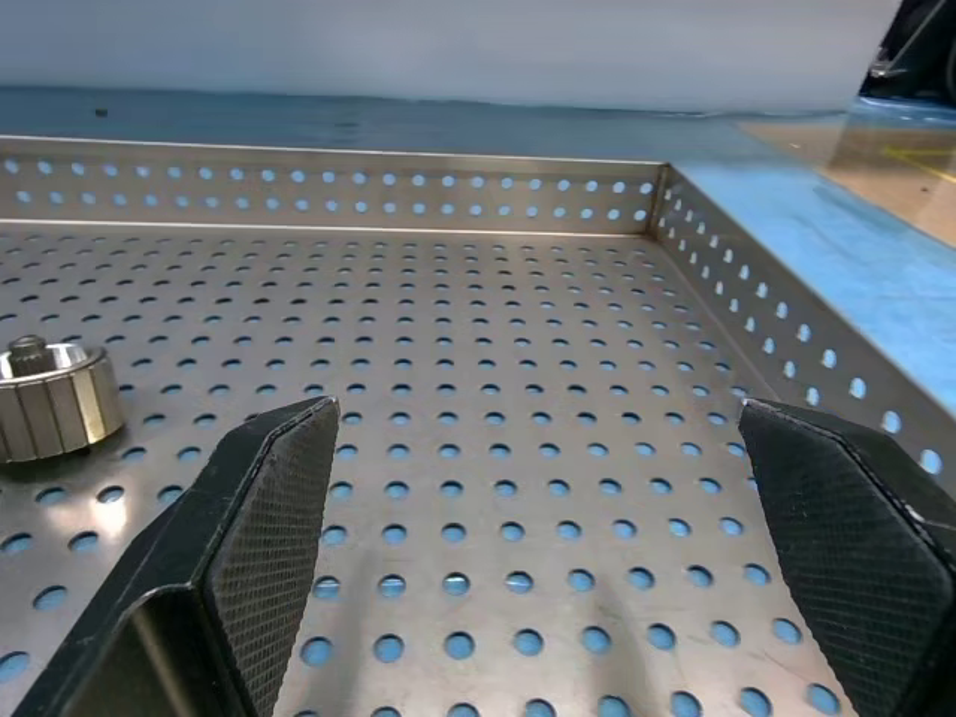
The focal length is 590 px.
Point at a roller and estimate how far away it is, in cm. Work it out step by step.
Pixel: (53, 401)
Edge pixels: (61, 342), (61, 454)
Size in the image = 454 − 342 = 112 px
Physical size ≈ 3.4 cm
Distance from the camera = focal length × physical size / size in the image = 590 × 3.4 / 112 = 17.9 cm
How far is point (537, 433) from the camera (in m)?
0.189
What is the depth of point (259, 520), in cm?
6.8
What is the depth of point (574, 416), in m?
0.197
